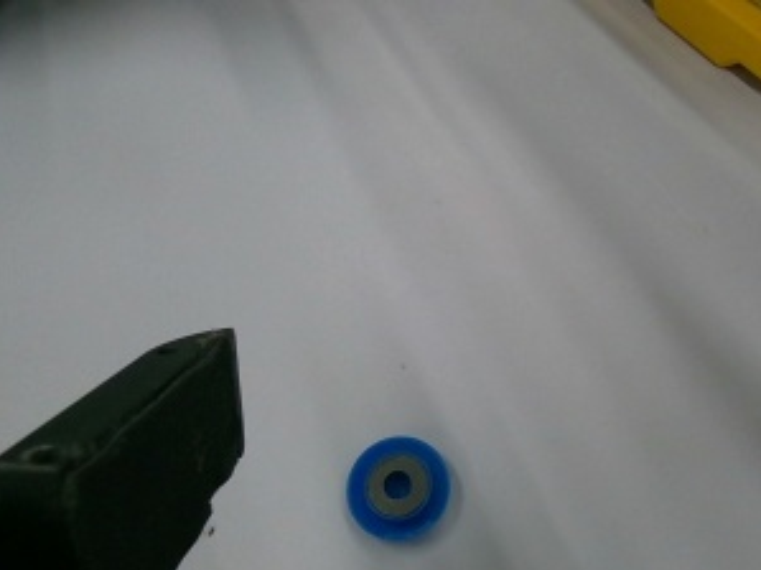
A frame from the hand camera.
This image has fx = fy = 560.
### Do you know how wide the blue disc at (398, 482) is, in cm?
3.0 centimetres

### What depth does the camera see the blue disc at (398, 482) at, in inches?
6.5 inches

